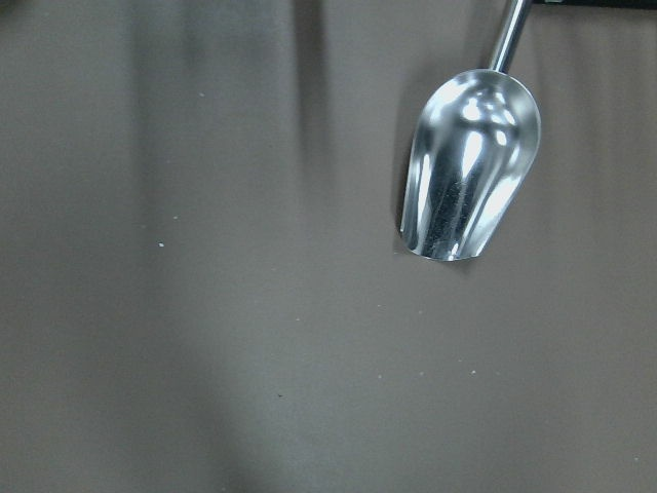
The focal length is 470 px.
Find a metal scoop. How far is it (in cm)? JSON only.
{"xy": [477, 130], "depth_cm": 36.7}
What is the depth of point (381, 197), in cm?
39.1
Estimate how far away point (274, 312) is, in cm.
37.8
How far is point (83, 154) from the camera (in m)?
0.353
